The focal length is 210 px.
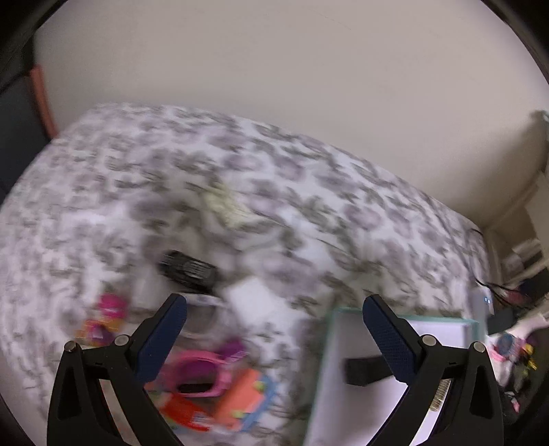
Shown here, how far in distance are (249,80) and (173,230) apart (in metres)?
0.341

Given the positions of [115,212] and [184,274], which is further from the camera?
[115,212]

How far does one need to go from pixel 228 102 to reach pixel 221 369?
0.489m

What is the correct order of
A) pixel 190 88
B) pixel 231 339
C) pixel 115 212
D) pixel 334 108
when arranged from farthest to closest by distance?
pixel 190 88, pixel 334 108, pixel 115 212, pixel 231 339

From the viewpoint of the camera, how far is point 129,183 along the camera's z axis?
281 millimetres

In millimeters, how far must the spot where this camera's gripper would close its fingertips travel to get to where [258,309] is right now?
75

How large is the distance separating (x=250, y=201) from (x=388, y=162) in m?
0.322

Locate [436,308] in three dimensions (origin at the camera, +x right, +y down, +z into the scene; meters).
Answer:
(0.255, 0.114, 0.243)

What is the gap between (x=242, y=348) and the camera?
0.187m

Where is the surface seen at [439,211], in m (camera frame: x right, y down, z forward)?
(0.366, -0.053, 0.359)

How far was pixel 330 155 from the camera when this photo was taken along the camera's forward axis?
378 millimetres

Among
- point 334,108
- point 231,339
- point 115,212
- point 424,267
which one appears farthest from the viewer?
point 334,108

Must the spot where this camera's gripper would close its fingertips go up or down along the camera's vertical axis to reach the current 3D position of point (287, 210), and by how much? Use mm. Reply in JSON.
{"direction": "up", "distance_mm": 69}

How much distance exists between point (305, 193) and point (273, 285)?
0.501 feet

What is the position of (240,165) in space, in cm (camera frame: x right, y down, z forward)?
(-5.5, -11.3, 32.7)

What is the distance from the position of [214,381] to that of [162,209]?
228 mm

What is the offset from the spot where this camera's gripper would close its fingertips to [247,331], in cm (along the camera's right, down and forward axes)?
(-2.8, 6.6, 7.4)

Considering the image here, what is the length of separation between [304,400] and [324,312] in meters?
0.106

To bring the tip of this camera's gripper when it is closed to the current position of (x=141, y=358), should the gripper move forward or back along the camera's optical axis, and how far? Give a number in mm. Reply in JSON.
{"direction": "back", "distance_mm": 74}

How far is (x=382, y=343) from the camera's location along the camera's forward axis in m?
0.080

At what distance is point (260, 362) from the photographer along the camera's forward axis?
0.189 m

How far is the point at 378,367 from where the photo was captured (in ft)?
0.521

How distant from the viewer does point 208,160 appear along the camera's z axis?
0.326 meters

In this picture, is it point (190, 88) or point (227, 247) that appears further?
point (190, 88)

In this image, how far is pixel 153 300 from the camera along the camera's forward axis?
0.667ft

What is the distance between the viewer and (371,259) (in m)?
0.269

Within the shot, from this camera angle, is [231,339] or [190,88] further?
[190,88]
